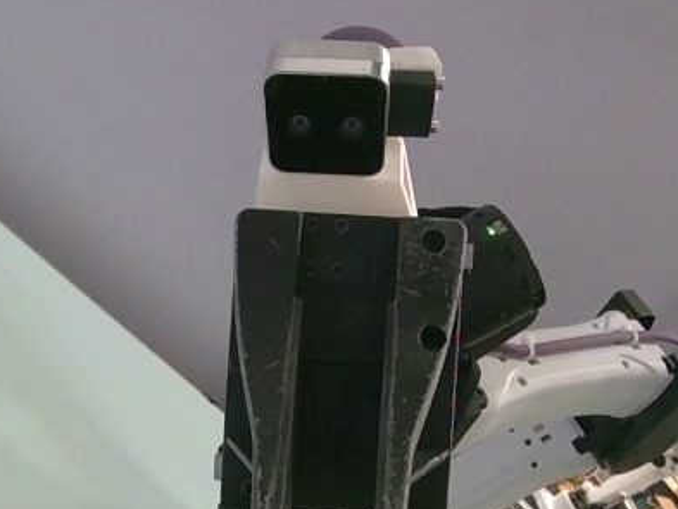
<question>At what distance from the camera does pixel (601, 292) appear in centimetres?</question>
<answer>82.3 centimeters</answer>
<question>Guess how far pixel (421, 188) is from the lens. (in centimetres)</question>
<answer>78.2 centimeters</answer>
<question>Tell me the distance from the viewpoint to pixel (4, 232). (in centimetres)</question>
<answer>56.5 centimeters</answer>
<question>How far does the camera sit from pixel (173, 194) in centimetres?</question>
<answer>80.9 centimeters</answer>
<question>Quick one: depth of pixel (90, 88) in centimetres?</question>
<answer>75.2 centimeters</answer>
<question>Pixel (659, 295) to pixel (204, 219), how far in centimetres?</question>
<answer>56.6 centimeters</answer>
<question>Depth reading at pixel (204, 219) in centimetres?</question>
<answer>82.3 centimeters</answer>
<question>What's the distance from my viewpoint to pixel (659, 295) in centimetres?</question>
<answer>82.4 centimeters</answer>
